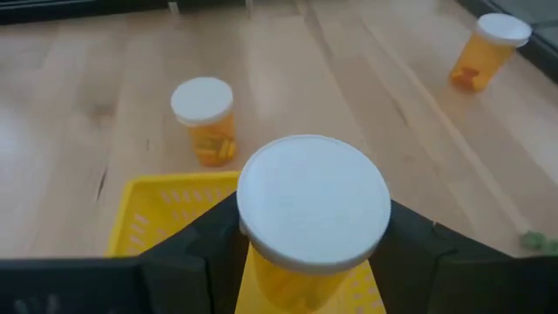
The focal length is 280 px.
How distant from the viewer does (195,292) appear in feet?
0.175

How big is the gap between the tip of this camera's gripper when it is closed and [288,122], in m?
0.183

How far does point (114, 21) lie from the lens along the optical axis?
1.283ft

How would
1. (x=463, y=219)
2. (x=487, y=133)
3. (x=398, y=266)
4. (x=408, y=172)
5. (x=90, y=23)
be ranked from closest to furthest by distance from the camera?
(x=398, y=266) → (x=463, y=219) → (x=408, y=172) → (x=487, y=133) → (x=90, y=23)

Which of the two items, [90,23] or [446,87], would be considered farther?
[90,23]

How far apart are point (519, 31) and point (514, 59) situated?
10.7 cm

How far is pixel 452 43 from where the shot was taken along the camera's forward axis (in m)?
0.365

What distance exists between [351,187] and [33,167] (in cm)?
29.2

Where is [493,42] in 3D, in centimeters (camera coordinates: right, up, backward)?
(20.3, 10.8, -26.5)

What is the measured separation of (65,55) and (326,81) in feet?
1.046

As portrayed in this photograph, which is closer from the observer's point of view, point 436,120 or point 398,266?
point 398,266

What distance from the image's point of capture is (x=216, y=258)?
6.4 cm

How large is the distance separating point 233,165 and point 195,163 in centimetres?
3.4

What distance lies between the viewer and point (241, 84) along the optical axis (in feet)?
1.038

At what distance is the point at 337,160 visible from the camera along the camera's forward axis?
94mm

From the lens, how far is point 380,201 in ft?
0.274

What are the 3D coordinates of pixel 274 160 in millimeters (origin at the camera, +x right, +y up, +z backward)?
(-1, -1, -93)

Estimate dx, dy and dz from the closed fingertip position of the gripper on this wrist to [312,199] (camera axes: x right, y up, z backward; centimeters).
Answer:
(0.0, 0.6, 2.5)

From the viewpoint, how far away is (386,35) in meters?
0.374

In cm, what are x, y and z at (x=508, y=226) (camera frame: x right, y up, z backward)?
(18.3, -5.5, -22.3)

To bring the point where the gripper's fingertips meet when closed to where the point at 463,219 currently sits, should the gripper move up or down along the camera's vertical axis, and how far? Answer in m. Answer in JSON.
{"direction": "down", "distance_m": 0.032}

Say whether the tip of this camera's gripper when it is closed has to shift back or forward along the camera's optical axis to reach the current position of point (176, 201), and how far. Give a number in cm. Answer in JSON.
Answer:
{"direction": "forward", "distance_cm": 8.2}

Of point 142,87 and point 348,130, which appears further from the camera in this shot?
point 142,87

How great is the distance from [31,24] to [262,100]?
0.354 meters

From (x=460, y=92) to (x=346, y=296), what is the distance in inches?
10.26

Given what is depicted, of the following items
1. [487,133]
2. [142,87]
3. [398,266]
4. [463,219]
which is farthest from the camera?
[142,87]

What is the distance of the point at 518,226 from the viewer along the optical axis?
22.3 cm
